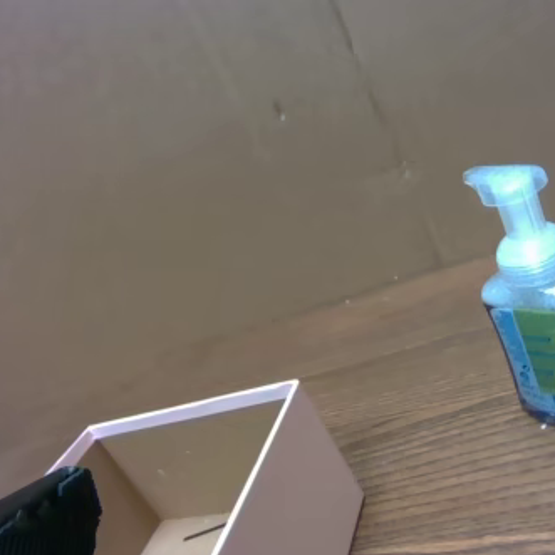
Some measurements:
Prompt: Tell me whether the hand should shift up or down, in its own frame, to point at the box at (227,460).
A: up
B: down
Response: B

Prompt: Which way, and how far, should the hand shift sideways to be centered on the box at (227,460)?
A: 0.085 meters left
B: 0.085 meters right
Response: A

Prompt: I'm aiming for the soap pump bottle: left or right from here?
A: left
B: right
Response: B

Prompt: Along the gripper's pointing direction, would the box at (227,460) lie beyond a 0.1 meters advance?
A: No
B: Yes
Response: B

